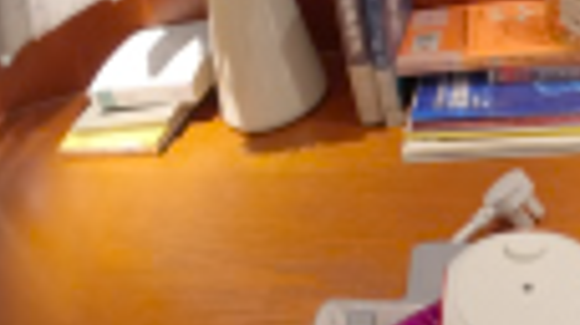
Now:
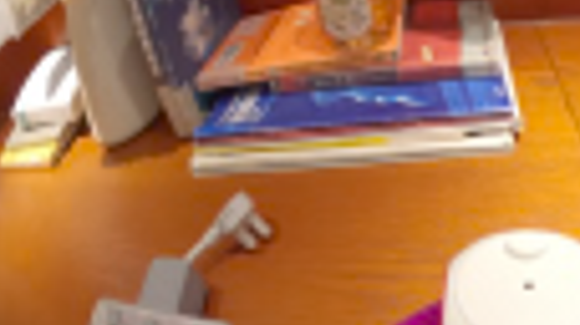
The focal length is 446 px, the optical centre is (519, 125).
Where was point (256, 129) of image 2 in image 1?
[493, 114]
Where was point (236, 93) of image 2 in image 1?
[441, 82]
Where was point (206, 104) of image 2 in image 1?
[403, 89]
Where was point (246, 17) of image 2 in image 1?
[420, 11]
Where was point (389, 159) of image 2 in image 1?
out of view
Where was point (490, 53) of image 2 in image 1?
out of view
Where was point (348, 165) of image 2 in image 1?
out of view
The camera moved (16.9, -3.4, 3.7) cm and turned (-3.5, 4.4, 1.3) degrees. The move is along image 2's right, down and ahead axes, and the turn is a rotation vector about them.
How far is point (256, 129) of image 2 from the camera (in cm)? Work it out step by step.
Match in image 1: (493, 114)
Lens distortion: too large to triangulate
Estimated depth ≈ 33.0 cm
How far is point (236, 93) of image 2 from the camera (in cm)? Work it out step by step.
Match in image 1: (441, 82)
Lens distortion: too large to triangulate
Estimated depth ≈ 36.6 cm
